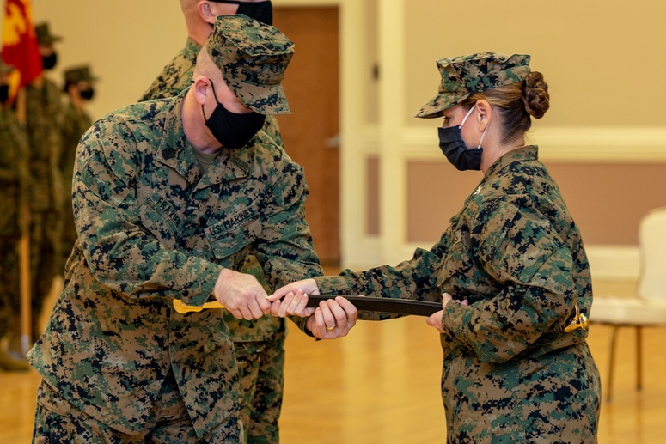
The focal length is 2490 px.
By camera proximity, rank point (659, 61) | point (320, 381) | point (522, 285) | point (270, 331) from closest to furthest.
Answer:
point (522, 285) < point (270, 331) < point (320, 381) < point (659, 61)

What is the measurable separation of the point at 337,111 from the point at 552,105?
2844mm

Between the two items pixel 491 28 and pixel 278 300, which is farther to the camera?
pixel 491 28

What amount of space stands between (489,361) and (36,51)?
32.4 ft

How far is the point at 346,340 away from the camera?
53.7 feet

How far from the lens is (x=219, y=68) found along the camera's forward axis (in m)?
5.46

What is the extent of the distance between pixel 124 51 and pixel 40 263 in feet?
32.2

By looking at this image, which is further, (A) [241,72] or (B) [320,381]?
(B) [320,381]

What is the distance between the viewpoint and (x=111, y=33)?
82.1 ft

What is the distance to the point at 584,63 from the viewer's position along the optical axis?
2190 cm

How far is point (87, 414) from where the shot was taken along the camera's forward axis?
5534 mm

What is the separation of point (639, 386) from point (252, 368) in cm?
650

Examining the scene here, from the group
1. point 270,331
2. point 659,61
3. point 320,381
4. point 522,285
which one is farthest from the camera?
point 659,61

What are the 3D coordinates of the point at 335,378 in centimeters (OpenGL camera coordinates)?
(1, -88, -1400)

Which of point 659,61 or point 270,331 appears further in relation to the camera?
point 659,61

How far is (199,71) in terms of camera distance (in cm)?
560

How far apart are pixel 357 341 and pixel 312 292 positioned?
415 inches

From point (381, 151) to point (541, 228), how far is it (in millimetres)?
17602

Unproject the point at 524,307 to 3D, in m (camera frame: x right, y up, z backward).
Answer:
(0.40, -0.18, -5.23)

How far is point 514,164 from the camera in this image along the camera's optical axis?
552 centimetres

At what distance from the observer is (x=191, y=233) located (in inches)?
223

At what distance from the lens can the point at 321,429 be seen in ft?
38.3

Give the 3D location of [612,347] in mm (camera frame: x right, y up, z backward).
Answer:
(1421, -639, -12702)
